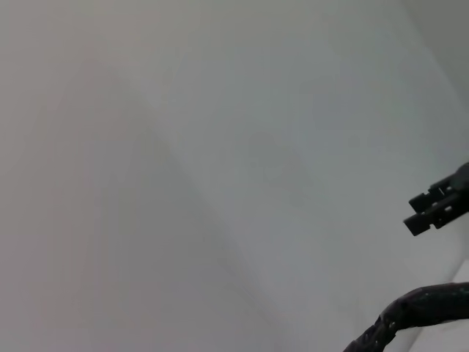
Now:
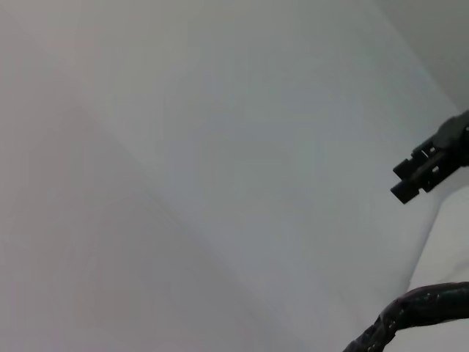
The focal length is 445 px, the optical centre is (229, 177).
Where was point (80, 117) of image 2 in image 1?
[142, 121]
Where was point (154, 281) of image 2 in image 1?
[185, 277]
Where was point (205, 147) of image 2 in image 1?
[246, 163]
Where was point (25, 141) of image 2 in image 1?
[93, 135]
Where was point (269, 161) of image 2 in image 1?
[303, 186]
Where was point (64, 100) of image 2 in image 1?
[131, 104]
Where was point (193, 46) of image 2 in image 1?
[248, 70]
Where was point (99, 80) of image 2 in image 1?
[162, 90]
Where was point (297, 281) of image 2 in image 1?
[314, 303]
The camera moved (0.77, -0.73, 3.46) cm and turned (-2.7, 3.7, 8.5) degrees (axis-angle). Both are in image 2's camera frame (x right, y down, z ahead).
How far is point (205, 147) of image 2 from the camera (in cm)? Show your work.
Match in image 1: (246, 163)
Lens distortion: small
Without the rotation = (246, 163) rotated by (2.7, -3.7, -8.5) degrees = (214, 142)
Parallax in x = 214 − 205 = 9 px, too small to triangulate
Estimated depth ≈ 46.3 cm
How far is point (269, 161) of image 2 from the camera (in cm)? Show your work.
Match in image 1: (303, 186)
Lens distortion: small
Without the rotation = (303, 186) rotated by (2.7, -3.7, -8.5) degrees = (273, 156)
Parallax in y = 156 − 161 = -5 px, too small to triangulate
Estimated depth ≈ 52.6 cm
